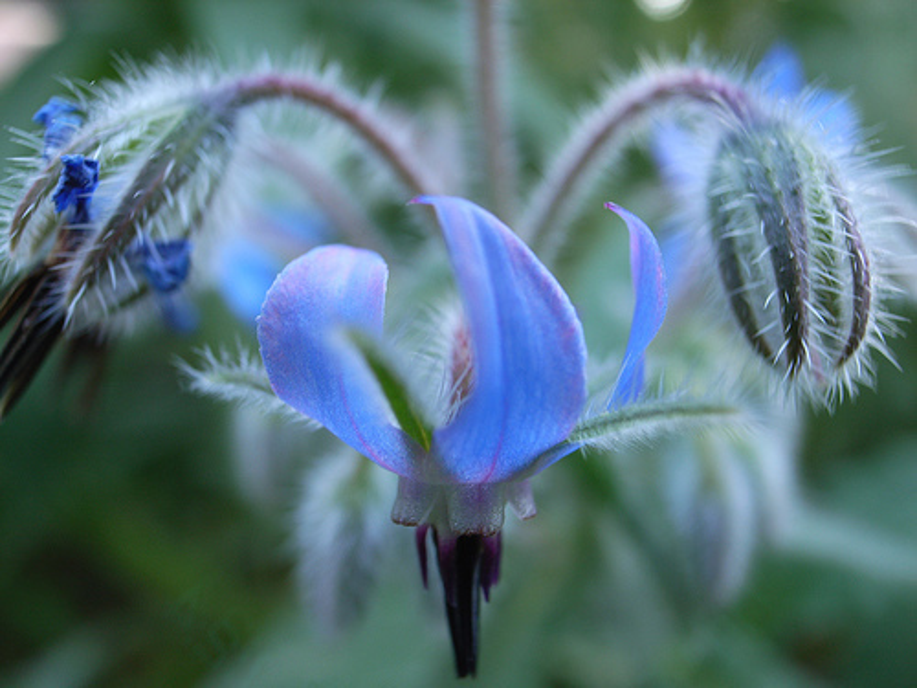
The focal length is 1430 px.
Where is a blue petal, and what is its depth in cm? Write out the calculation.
Pixel: (507, 351)
Edge pixels: (492, 215), (521, 472)
Size in the image = √((521 − 492)² + (472 − 215)²) = 259 px
Physical size ≈ 1.1 cm
Distance from the camera = focal length × physical size / size in the image = 1430 × 1.1 / 259 = 6.1 cm
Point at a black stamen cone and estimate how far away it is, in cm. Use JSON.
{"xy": [464, 588], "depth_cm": 6.9}
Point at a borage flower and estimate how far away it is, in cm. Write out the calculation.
Pixel: (483, 384)
Edge pixels: (417, 200), (472, 674)
Size in the image = √((472 − 417)² + (674 − 200)²) = 477 px
Physical size ≈ 2.1 cm
Distance from the camera = focal length × physical size / size in the image = 1430 × 2.1 / 477 = 6.3 cm
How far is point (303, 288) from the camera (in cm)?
6.1
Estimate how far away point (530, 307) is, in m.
0.058
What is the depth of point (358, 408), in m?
0.065
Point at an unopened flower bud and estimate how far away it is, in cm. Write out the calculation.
Pixel: (789, 254)
Edge pixels: (752, 125), (829, 388)
Size in the image = √((829 − 752)² + (388 − 125)²) = 274 px
Physical size ≈ 1.3 cm
Distance from the camera = focal length × physical size / size in the image = 1430 × 1.3 / 274 = 6.8 cm
